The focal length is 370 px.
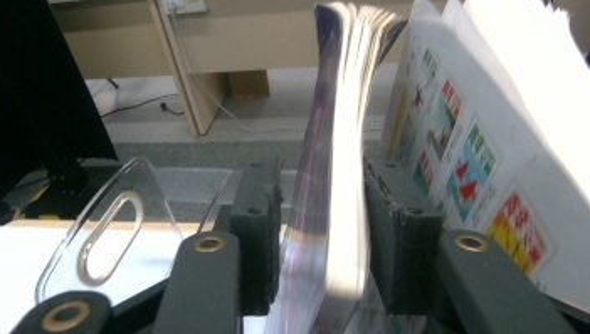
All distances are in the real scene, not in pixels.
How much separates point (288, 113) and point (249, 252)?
1.79m

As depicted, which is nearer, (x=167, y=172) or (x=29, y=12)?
(x=167, y=172)

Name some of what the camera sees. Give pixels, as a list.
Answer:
- clear acrylic organizer (111, 227)
- upright magazine (335, 167)

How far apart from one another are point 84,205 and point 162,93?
0.95 m

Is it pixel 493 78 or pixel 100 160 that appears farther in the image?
pixel 100 160

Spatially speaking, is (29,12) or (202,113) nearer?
(29,12)

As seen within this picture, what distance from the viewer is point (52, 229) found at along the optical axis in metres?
0.46

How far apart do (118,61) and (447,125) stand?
5.705ft

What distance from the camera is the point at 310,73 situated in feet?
7.13

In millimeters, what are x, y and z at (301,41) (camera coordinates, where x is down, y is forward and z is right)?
(-492, 1414, 25)

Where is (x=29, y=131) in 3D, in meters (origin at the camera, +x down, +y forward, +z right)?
(-0.130, 1.307, -0.975)

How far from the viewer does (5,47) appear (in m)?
1.15

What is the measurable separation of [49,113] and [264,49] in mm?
836

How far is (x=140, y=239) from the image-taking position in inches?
16.98

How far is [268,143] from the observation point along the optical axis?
1662mm

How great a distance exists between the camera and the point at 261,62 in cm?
150.2

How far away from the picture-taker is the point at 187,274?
6.0cm

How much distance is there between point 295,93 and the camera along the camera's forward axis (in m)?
2.00
